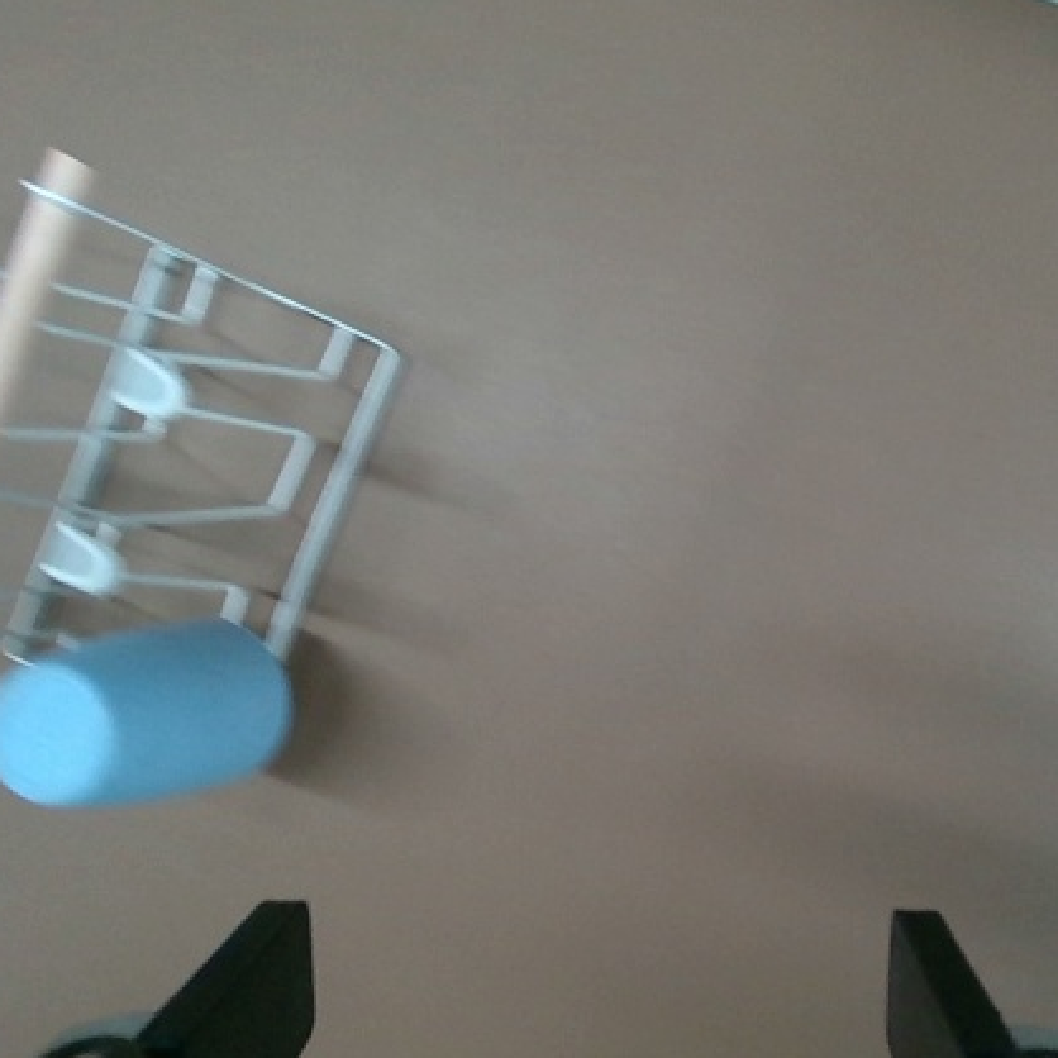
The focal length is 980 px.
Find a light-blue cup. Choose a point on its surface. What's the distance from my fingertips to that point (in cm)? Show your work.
Where the fingertips would meet: at (601, 964), depth: about 16.4 cm
Light-blue cup: at (163, 709), depth: about 37.3 cm
Ahead = object depth - fingertip depth = 37.3 - 16.4 = 20.9 cm
Right of the fingertips: about -18.1 cm
Down from the fingertips: about -1.8 cm
Straight-line distance = sqrt(ahead^2 + right^2 + down^2) = sqrt(20.9^2 + (-18.1)^2 + (-1.8)^2) = 27.7 cm
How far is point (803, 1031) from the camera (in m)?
0.49
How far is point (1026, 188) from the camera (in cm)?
45.7
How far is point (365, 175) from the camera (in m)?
0.48
